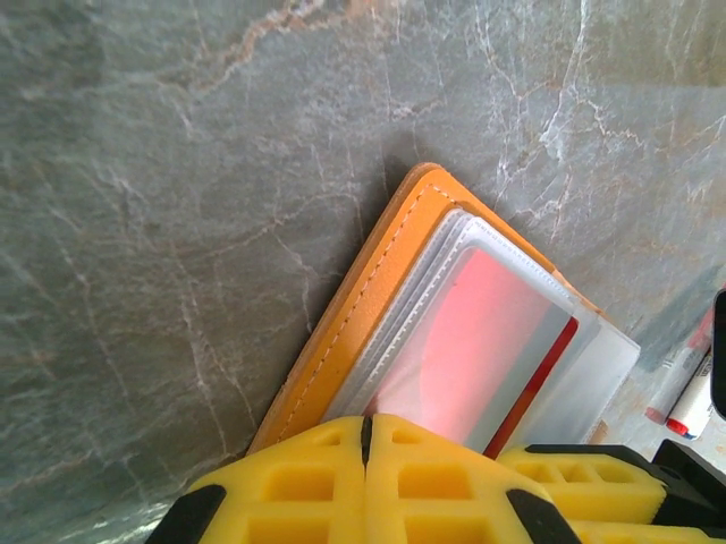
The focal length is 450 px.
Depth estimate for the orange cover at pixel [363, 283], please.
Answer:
The depth is 83 mm.
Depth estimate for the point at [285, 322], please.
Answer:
The depth is 82 mm.
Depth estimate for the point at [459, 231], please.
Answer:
The depth is 88 mm.
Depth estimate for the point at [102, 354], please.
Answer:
The depth is 63 mm.
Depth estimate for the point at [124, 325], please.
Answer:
The depth is 64 mm.
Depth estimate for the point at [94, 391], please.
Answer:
The depth is 64 mm.
